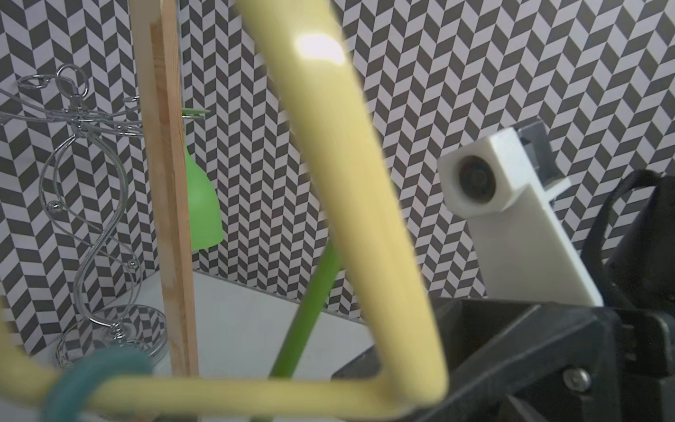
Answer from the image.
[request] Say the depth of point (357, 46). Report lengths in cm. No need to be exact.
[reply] ~51cm.
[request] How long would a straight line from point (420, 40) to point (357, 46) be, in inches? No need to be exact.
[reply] ~4in.
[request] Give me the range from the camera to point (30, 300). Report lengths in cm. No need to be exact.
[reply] ~42cm.
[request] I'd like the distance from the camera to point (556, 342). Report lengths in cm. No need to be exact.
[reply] ~11cm.
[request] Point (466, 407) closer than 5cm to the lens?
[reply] No.
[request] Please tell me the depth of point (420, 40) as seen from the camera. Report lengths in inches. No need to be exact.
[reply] ~19in.
